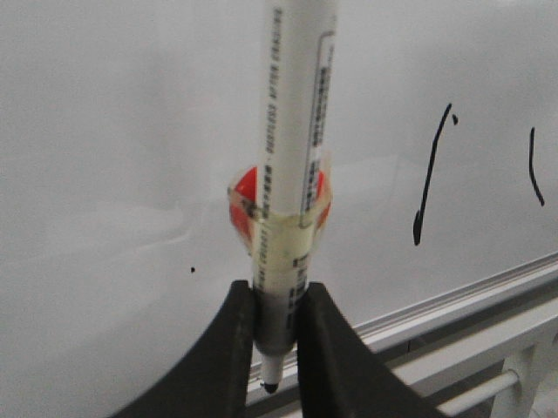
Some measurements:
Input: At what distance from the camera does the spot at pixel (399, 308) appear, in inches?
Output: 9 in
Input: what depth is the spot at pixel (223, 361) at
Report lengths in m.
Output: 0.08 m
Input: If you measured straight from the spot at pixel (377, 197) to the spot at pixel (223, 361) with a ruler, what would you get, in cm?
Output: 13 cm
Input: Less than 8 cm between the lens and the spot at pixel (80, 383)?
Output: nope
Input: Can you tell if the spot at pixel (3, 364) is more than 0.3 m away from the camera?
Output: nope
